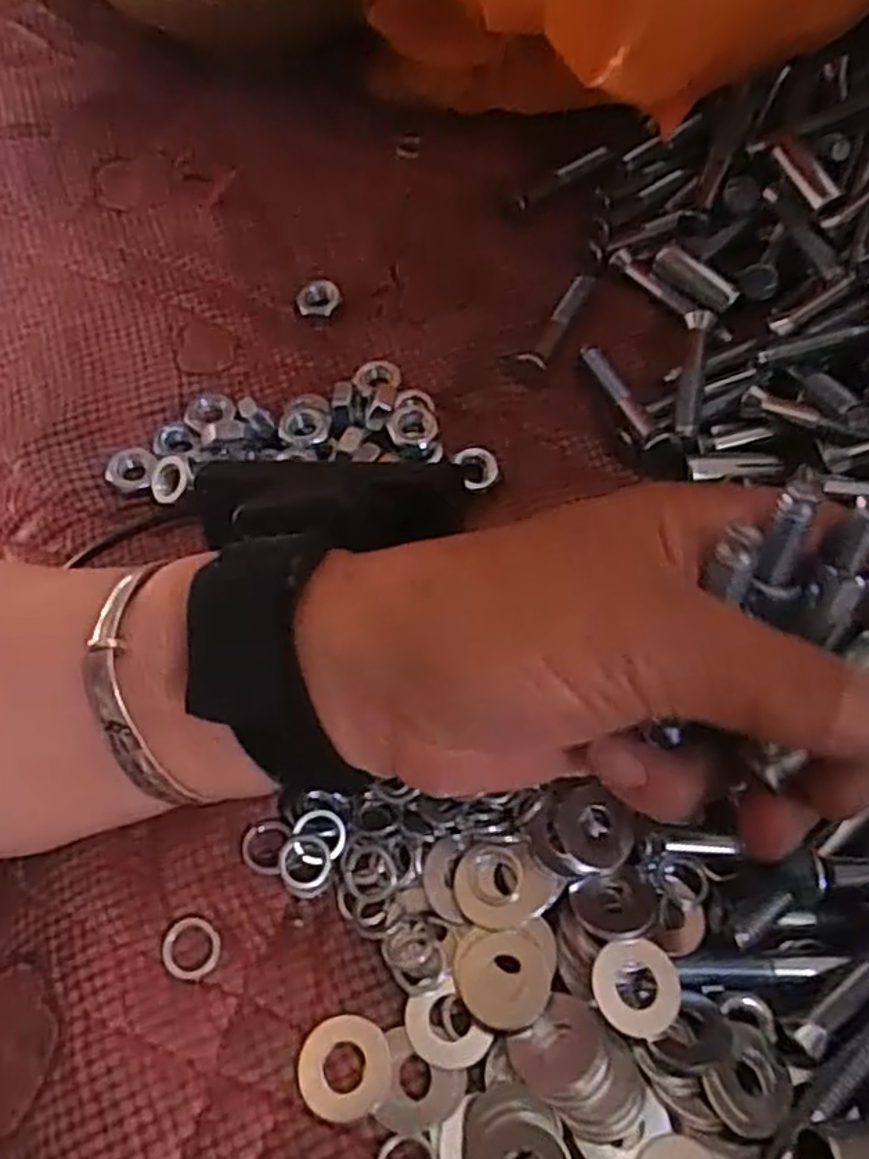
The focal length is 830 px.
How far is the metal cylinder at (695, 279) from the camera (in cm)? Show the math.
Edge pixels: (657, 253), (732, 305)
Physical size ~ 3.5 cm
Size in the image = sqrt((732 - 657)**2 + (305 - 253)**2) = 91 px
Depth = focal length * physical size / size in the image = 830 * 3.5 / 91 = 31.9 cm
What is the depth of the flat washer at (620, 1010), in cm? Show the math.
Edge pixels: (637, 938), (637, 1040)
Physical size ~ 2.4 cm
Size in the image = 1040 - 938 = 102 px
Depth = focal length * physical size / size in the image = 830 * 2.4 / 102 = 19.5 cm
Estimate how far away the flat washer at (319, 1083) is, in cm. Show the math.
Edge pixels: (344, 1014), (344, 1124)
Physical size ~ 2.6 cm
Size in the image = 1124 - 1014 = 110 px
Depth = focal length * physical size / size in the image = 830 * 2.6 / 110 = 19.6 cm
